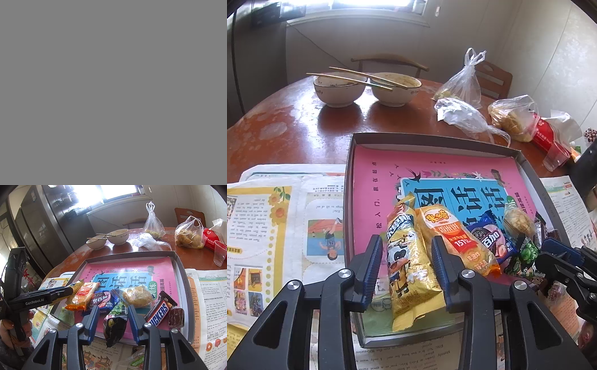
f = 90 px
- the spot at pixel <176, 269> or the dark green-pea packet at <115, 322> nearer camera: The dark green-pea packet at <115, 322>
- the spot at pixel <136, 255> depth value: 0.260 m
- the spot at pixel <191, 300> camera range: 0.106 m
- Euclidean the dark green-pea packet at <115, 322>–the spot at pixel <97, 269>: 0.227 m
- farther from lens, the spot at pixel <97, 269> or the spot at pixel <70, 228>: The spot at pixel <70, 228>
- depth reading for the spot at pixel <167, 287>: 0.171 m
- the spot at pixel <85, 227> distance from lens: 1.059 m
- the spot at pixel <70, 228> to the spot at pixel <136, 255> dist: 0.912 m
